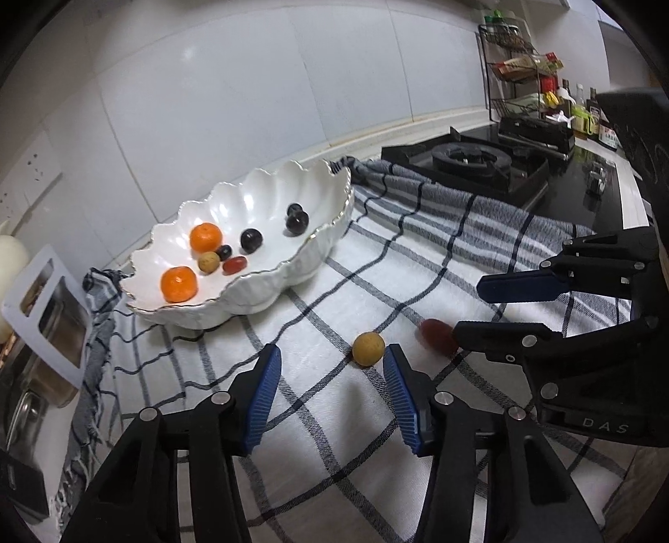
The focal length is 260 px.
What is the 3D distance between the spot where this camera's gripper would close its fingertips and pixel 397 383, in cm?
4.6

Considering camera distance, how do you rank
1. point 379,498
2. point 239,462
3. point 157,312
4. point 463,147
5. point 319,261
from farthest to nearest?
1. point 463,147
2. point 319,261
3. point 157,312
4. point 239,462
5. point 379,498

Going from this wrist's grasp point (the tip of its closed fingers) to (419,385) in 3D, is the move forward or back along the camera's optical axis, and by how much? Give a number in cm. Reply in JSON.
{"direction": "back", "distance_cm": 4.6}

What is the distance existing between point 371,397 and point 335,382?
0.091 feet

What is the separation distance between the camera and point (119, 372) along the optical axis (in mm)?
201

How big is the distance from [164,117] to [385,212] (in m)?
0.352

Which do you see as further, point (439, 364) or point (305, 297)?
point (305, 297)

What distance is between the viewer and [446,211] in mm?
247

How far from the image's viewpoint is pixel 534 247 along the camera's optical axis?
7.24 inches

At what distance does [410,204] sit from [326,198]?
0.333 ft

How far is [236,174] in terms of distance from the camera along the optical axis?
381mm

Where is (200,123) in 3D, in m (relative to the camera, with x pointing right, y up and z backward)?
(-0.202, 0.246, -0.300)

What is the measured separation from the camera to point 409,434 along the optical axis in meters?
0.071

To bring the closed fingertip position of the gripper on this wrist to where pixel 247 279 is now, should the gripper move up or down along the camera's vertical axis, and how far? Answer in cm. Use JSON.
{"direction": "up", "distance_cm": 3.7}

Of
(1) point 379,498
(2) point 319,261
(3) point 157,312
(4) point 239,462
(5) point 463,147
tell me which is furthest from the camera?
(5) point 463,147

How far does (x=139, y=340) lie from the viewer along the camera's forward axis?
0.244 meters

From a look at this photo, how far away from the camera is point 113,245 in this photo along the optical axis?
0.306 meters

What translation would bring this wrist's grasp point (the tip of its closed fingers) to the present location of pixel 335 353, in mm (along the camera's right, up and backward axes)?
(3, -16, -53)

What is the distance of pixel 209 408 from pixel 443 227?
0.832 feet

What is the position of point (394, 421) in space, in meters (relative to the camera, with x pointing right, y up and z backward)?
(0.039, -0.084, -0.137)

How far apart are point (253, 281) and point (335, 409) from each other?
0.324 ft

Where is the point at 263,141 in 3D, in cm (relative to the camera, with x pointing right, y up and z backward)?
(-11.4, 23.9, -37.5)

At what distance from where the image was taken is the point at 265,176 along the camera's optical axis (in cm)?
35.6

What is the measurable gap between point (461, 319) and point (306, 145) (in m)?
0.399

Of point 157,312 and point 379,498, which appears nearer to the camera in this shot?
point 379,498

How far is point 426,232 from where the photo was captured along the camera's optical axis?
9.43 inches

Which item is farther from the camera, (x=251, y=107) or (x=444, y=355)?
(x=251, y=107)
